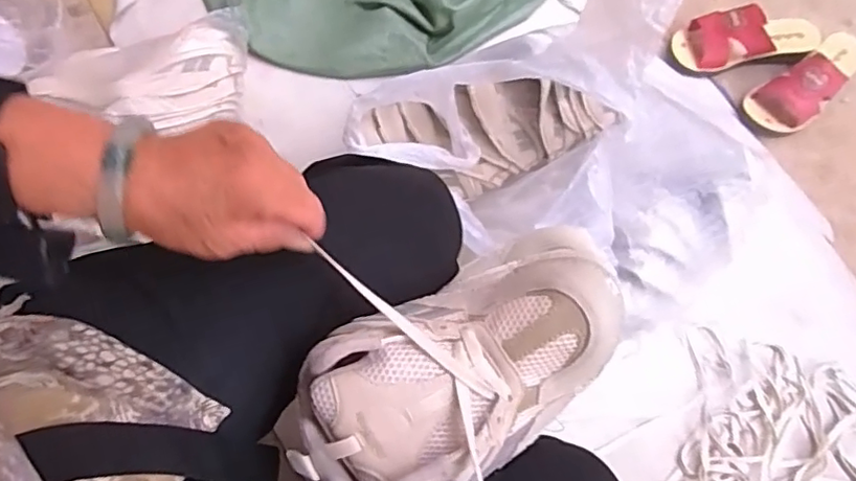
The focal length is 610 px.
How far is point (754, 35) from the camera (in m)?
0.896
